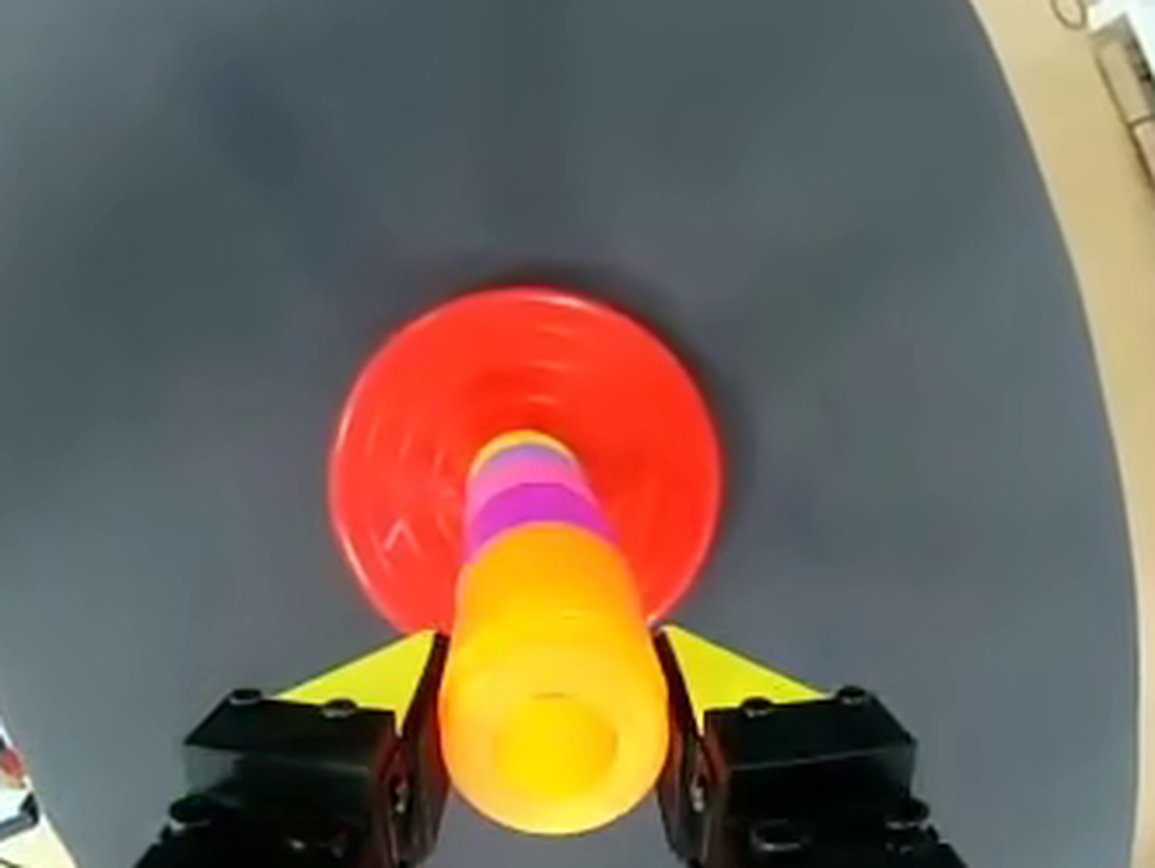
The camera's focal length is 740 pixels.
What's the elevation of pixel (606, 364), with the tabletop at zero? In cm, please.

2.0

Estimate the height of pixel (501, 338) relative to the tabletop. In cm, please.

2.0

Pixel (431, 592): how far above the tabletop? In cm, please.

2.3

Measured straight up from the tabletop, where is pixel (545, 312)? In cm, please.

1.9

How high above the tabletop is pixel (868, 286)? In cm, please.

0.0

